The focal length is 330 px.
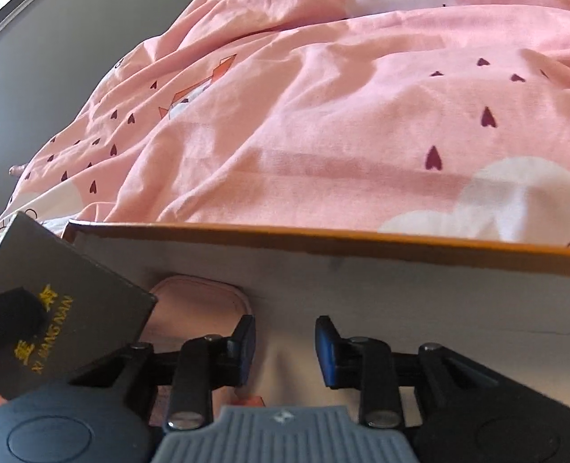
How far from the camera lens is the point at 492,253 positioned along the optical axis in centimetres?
7.4

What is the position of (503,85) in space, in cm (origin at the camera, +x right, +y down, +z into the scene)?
(13.5, -9.3, 16.2)

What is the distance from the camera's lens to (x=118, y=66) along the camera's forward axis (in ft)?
1.524

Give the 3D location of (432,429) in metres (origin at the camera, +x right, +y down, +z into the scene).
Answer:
(0.028, 0.037, 0.050)

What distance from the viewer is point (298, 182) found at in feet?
0.698

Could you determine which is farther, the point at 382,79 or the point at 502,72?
the point at 382,79

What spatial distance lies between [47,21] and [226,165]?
131.9cm

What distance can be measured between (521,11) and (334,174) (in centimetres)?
25.6

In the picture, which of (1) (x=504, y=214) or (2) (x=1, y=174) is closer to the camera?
(1) (x=504, y=214)

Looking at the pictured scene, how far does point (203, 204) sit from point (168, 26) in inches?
61.07

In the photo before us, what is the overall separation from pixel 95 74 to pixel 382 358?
4.866 feet

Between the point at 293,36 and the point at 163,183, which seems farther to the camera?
the point at 293,36

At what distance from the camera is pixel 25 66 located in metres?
0.847

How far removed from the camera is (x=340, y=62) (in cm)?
26.4

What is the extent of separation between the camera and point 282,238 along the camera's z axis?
0.104 metres

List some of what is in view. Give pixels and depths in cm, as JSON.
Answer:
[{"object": "pink pouch", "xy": [197, 300], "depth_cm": 20.0}]

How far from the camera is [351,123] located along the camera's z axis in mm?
198

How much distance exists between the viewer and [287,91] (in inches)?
10.88
